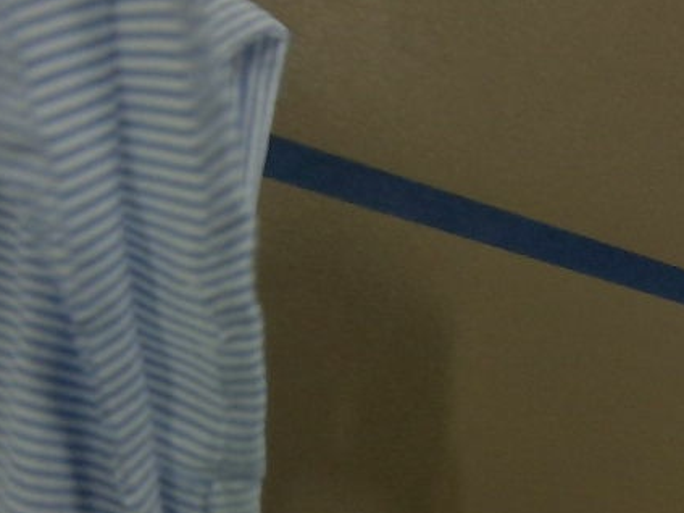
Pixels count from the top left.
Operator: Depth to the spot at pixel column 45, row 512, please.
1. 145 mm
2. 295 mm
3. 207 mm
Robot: 1. 145 mm
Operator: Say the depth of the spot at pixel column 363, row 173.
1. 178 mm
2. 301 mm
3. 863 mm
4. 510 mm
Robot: 1. 178 mm
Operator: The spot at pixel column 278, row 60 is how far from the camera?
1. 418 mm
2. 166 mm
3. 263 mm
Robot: 2. 166 mm
